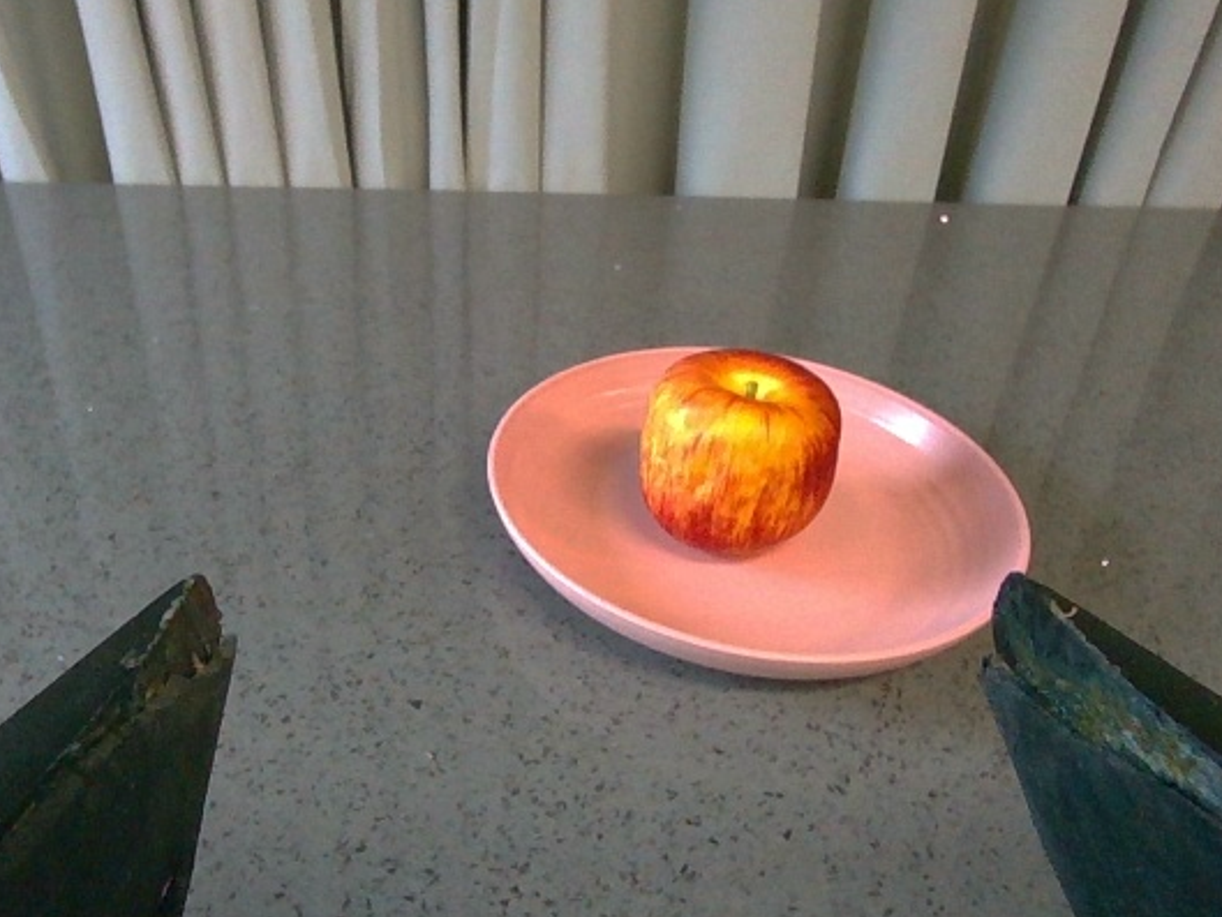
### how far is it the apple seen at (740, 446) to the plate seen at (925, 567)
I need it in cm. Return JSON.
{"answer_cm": 9.3}

